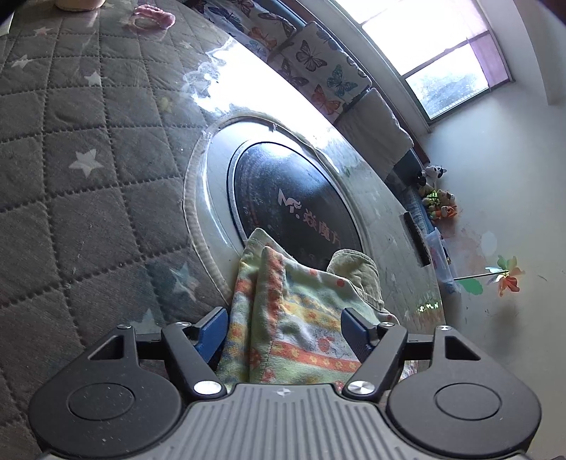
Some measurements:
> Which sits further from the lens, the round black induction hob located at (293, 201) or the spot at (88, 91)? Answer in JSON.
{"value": "round black induction hob located at (293, 201)"}
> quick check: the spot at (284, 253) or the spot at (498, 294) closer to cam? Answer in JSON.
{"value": "spot at (284, 253)"}
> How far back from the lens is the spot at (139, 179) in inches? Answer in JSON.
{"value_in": 6.3}
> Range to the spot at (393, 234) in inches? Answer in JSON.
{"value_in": 21.1}
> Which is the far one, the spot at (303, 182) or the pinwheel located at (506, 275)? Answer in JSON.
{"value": "pinwheel located at (506, 275)"}
